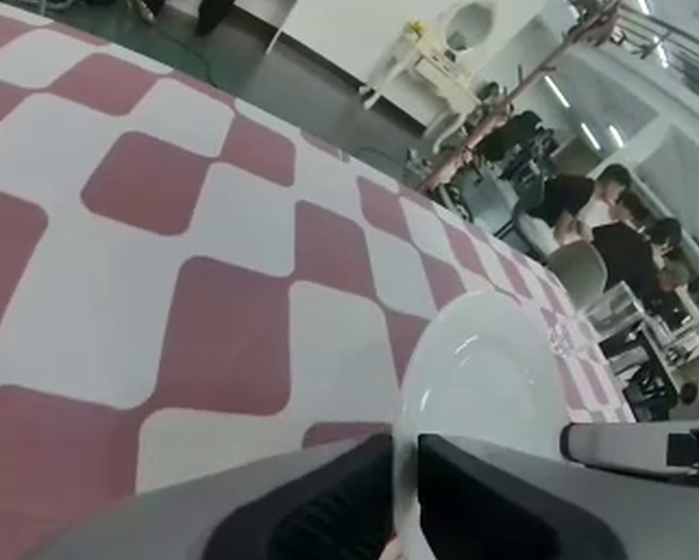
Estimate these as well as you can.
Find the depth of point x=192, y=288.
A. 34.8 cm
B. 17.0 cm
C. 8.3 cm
B
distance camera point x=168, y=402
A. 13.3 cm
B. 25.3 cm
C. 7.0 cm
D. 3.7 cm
A
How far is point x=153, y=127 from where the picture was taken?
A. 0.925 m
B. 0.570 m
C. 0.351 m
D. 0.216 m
D
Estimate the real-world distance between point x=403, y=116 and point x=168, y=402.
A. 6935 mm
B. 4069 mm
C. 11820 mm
B
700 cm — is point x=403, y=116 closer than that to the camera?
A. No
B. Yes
B
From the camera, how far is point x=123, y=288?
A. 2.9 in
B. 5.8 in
B
